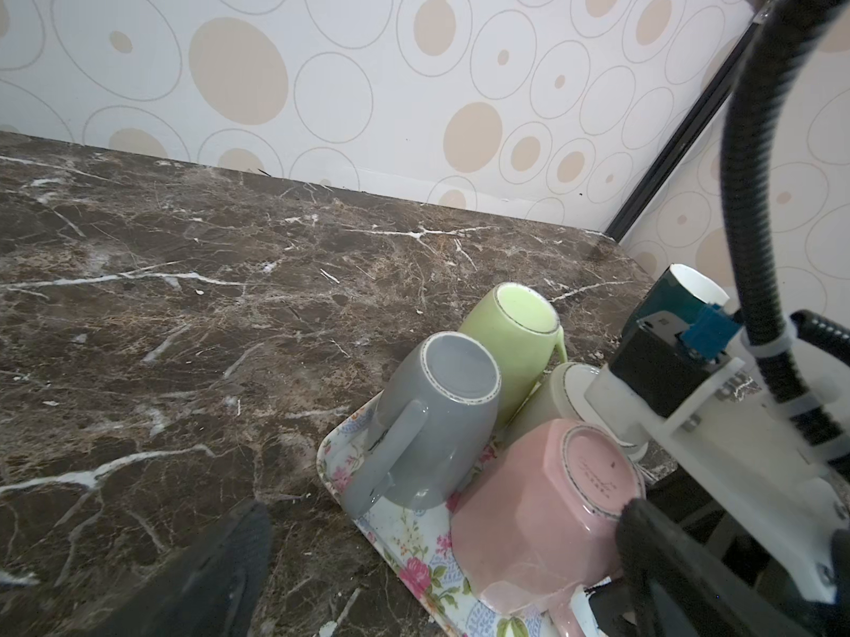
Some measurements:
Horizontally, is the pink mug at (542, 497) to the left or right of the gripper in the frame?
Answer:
right
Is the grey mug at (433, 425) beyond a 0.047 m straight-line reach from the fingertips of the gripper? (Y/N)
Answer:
Y.
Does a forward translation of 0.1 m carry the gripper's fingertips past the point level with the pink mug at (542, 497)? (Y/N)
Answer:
Y.
